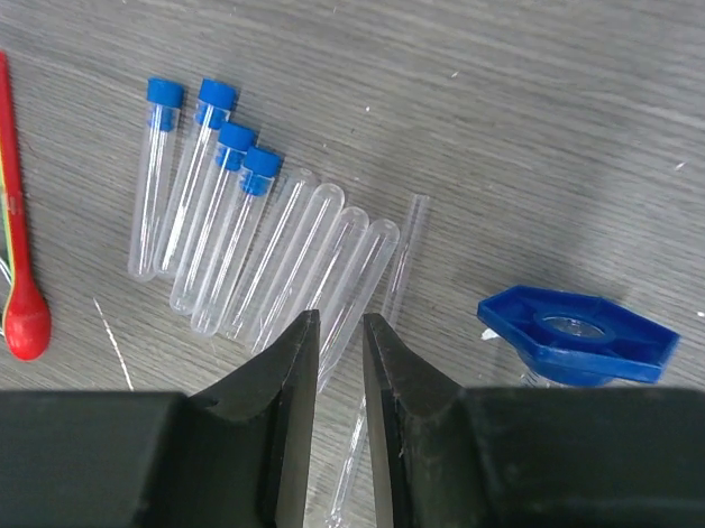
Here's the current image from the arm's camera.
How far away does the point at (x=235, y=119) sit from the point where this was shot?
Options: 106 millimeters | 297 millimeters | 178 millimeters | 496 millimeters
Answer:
178 millimeters
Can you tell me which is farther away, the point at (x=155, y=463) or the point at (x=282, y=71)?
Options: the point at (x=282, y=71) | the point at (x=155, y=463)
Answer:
the point at (x=282, y=71)
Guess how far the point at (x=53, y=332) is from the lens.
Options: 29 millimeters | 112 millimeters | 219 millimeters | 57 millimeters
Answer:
219 millimeters
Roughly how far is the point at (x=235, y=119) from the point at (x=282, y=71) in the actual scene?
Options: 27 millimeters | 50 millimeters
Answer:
27 millimeters
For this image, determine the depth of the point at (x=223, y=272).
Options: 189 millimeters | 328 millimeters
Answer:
189 millimeters
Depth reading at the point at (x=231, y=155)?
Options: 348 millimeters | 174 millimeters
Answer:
174 millimeters
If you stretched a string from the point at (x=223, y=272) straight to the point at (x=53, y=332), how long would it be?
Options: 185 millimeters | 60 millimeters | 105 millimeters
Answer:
105 millimeters
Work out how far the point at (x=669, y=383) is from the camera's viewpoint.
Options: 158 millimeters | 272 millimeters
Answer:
158 millimeters
